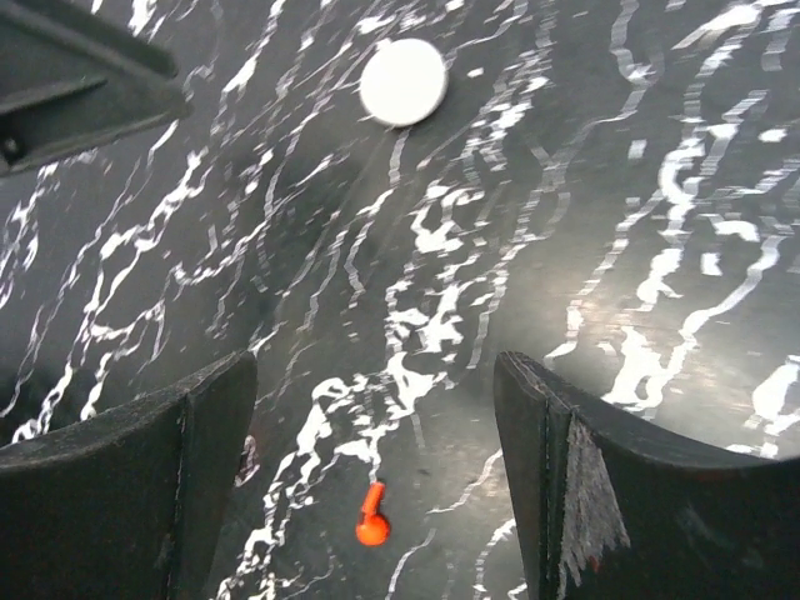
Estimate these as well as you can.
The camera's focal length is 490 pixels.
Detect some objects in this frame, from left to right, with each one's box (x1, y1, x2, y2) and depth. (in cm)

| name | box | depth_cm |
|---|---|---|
| orange plastic spoon | [356, 482, 390, 546] | 26.7 |
| white round disc | [359, 39, 448, 128] | 28.6 |

